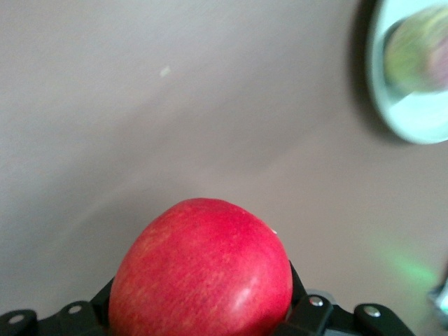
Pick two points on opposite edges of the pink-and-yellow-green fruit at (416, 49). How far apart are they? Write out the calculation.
True span: about 7.1 cm
Endpoints: (416, 13), (416, 92)
Apparent span = 92 - 13 = 79 px
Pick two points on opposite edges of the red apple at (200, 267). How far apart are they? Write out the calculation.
True span: about 7.2 cm
Endpoints: (120, 267), (290, 267)
Apparent span = 290 - 120 = 170 px
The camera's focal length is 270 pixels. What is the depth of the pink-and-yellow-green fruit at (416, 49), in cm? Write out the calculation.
Distance = focal length * true span / apparent span = 270 * 7.1 / 79 = 24.3 cm
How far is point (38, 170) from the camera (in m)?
0.214
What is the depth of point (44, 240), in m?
0.233
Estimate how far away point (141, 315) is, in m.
0.091
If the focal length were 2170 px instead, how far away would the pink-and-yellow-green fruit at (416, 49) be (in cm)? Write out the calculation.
Distance = focal length * true span / apparent span = 2170 * 7.1 / 79 = 195.0 cm
